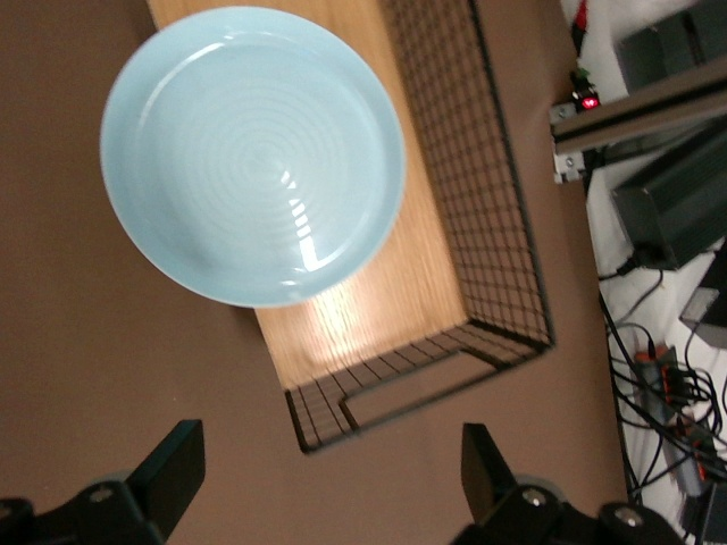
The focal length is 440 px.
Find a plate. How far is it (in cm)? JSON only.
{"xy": [253, 141], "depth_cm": 28.1}
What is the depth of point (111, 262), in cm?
41.2
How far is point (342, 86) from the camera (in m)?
0.291
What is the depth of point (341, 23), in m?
0.316
